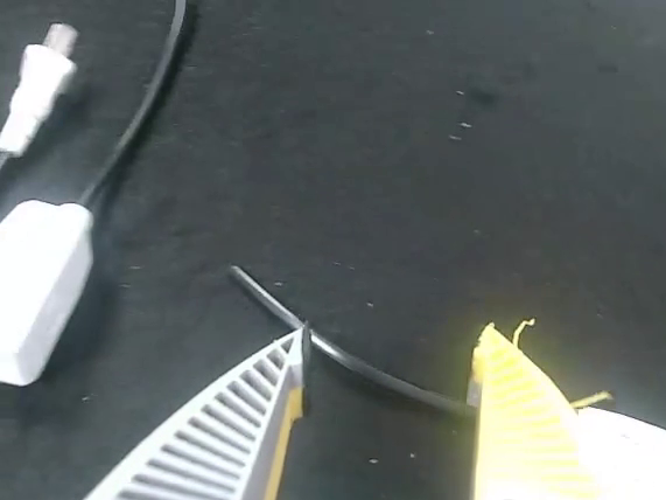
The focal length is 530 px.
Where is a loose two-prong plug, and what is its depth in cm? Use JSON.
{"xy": [35, 81], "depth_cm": 19.1}
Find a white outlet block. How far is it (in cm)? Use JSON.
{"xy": [42, 285], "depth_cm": 15.0}
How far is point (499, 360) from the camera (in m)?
0.12
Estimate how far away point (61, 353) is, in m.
0.17
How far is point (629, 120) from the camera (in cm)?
31.2
